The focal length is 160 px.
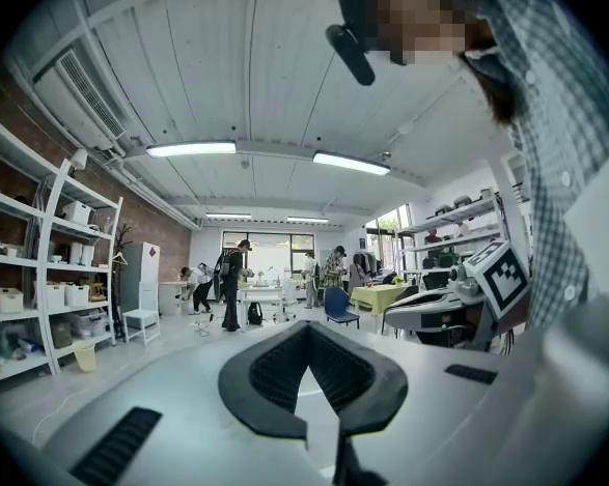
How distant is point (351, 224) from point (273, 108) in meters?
4.851

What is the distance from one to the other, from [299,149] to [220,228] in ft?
14.211

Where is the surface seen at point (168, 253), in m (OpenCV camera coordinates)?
(-3.760, 0.257, 3.564)

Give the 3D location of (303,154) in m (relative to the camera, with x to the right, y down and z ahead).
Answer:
(-0.016, -1.281, 2.121)

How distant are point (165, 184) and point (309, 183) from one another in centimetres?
323.7

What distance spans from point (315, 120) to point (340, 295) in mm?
2541

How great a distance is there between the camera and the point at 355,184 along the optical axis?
3245mm

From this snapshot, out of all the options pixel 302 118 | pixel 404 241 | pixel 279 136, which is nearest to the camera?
pixel 302 118

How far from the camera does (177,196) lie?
3.314 m

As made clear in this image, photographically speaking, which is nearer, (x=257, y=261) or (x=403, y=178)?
(x=403, y=178)

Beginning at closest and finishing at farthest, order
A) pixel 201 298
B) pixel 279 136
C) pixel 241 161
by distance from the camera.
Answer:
pixel 279 136 < pixel 241 161 < pixel 201 298

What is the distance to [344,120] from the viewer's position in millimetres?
1676

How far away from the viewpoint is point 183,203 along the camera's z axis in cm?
334.8

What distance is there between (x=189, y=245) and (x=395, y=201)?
6708 mm

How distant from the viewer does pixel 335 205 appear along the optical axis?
4399 millimetres

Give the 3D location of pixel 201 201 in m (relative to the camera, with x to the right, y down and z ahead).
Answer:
(-2.573, -1.060, 3.498)

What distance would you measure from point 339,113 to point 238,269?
9.118ft

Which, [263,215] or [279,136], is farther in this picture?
[263,215]

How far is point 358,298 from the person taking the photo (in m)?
2.583

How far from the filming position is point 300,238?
581.3 cm

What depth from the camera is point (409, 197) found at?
3537mm

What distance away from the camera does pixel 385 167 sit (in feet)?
6.796

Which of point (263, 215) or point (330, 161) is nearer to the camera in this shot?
point (330, 161)
